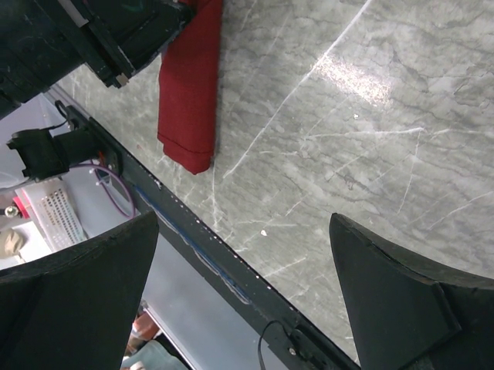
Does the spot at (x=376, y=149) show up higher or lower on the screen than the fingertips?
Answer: higher
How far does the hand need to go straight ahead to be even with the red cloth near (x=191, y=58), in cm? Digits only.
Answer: 19.4
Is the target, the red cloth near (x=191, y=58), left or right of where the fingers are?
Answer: left
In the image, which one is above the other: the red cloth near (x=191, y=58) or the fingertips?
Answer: the red cloth near (x=191, y=58)
